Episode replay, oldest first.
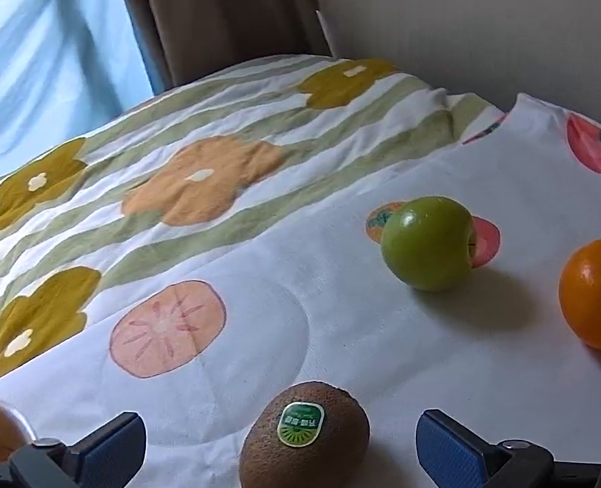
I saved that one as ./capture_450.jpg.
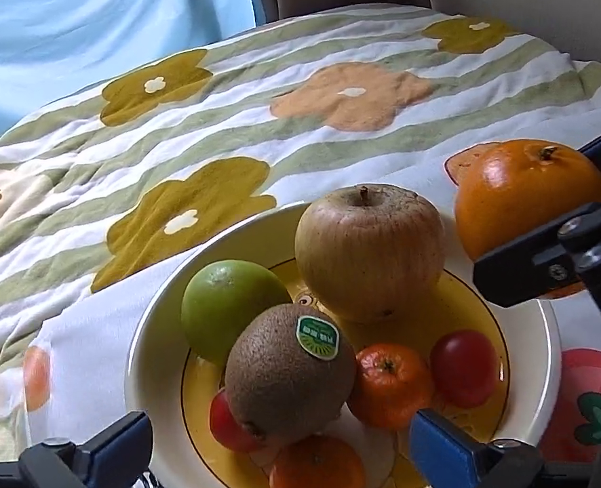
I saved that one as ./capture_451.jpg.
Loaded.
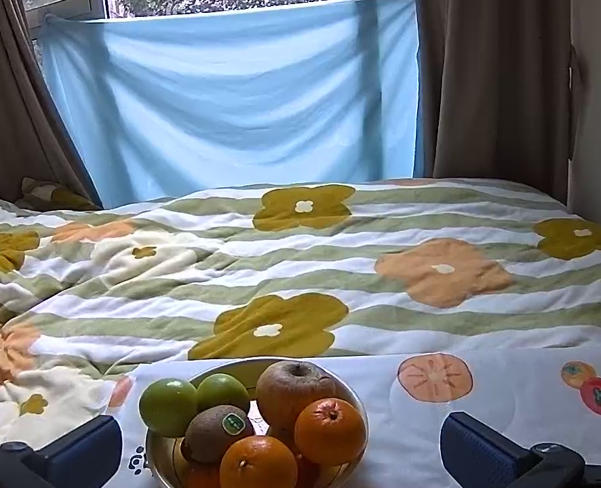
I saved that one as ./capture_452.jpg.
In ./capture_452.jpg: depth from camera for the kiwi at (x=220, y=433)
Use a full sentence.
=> The kiwi at (x=220, y=433) has a depth from the camera of 0.387 m.
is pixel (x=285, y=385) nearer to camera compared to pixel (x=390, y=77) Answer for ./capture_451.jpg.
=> yes
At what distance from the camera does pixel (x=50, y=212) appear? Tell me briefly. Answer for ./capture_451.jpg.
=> The distance between the lens and pixel (x=50, y=212) is 0.790 m.
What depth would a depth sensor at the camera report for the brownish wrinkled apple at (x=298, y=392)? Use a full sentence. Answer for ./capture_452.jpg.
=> The brownish wrinkled apple at (x=298, y=392) lies at roughly 0.419 m from the camera.
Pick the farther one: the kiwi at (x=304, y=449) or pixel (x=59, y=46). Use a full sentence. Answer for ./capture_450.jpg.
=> When the kiwi at (x=304, y=449) and pixel (x=59, y=46) are compared by camera distance, the farther is pixel (x=59, y=46).
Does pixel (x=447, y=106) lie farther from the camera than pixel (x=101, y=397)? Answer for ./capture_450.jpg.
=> yes
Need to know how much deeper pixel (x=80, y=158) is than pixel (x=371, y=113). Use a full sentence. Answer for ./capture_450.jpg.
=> From the viewpoint, pixel (x=80, y=158) is farther than pixel (x=371, y=113) by approximately 0.180 m.
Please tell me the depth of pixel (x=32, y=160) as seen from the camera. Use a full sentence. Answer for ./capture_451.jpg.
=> Relative to the camera, pixel (x=32, y=160) sits at a depth of 0.936 m.
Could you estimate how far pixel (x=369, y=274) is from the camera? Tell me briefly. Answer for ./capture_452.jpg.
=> In camera coordinates, pixel (x=369, y=274) has a depth of 1.059 m.
